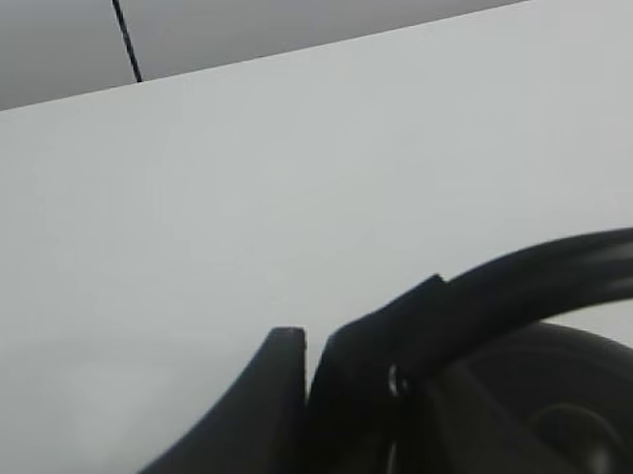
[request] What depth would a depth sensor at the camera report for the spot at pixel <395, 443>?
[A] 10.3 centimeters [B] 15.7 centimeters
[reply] [A] 10.3 centimeters
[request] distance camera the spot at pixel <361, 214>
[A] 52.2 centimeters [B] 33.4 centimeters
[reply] [B] 33.4 centimeters
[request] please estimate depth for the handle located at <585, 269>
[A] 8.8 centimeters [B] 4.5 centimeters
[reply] [A] 8.8 centimeters
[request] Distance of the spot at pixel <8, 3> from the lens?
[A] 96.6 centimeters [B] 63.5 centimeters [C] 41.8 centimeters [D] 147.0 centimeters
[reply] [C] 41.8 centimeters
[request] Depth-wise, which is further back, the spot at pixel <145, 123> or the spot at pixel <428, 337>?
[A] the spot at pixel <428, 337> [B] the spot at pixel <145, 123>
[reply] [B] the spot at pixel <145, 123>
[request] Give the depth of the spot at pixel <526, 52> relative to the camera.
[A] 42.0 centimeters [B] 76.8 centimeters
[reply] [A] 42.0 centimeters
